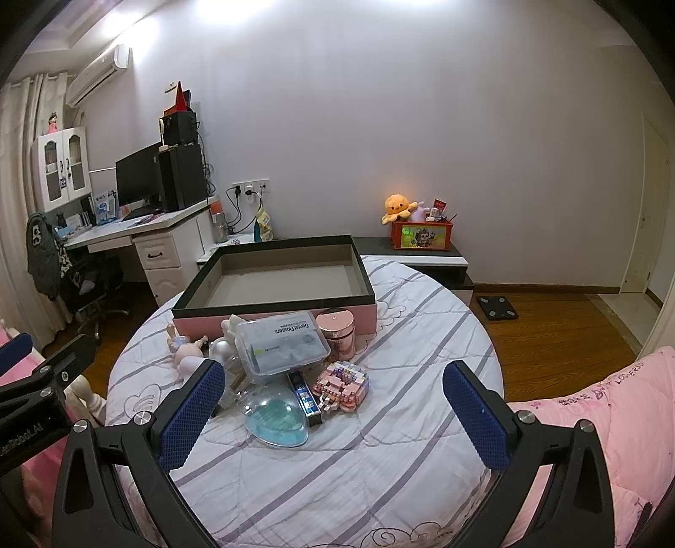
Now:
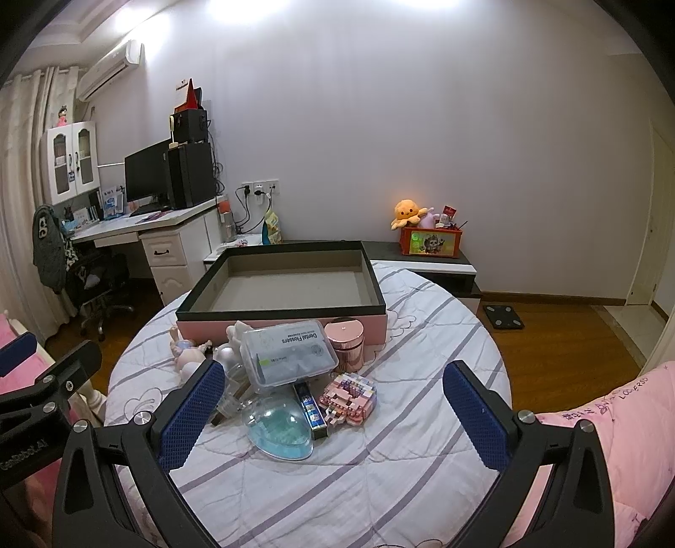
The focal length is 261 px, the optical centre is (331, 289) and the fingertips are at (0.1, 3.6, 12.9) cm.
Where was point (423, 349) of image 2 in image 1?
[414, 336]
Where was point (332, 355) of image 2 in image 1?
[323, 344]
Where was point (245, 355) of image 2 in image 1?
[240, 347]
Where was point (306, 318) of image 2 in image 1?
[298, 310]
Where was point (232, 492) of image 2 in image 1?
[230, 480]
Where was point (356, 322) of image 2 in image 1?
[346, 312]
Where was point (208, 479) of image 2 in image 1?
[207, 469]
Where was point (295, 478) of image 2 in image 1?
[292, 464]
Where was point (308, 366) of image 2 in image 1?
[300, 354]
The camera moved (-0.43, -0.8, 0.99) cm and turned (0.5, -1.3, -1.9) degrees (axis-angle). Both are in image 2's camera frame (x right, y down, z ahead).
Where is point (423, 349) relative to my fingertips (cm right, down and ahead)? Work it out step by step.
Match in image 1: (414, 336)
Lens distortion: small
Corrected for the turn = (414, 336) rotated by (-0.5, 1.3, 1.9) degrees = (419, 342)
Parallax in y = 342 - 349 = -7 px, too small to triangulate
Estimated depth ≈ 31.8 cm
Right of the camera ≈ 11.9 cm
Down from the camera ≈ 7.8 cm
From the fingertips = (right, down, depth) - fingertips = (11.9, 7.8, 31.8) - (0.1, 3.6, 12.9) = (11.8, 4.2, 18.9) cm
Between the fingers? no
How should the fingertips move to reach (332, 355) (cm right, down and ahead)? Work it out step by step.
Match in image 1: (323, 344)
Lens distortion: small
Corrected for the turn = (323, 344) rotated by (-0.5, 1.3, 1.9) degrees = (327, 346)
Parallax in y = 346 - 355 = -9 px, too small to triangulate
Estimated depth ≈ 26.2 cm
Right of the camera ≈ 0.0 cm
Down from the camera ≈ 6.9 cm
From the fingertips = (right, down, depth) - fingertips = (0.0, 6.9, 26.2) - (0.1, 3.6, 12.9) = (-0.1, 3.3, 13.3) cm
Between the fingers? no
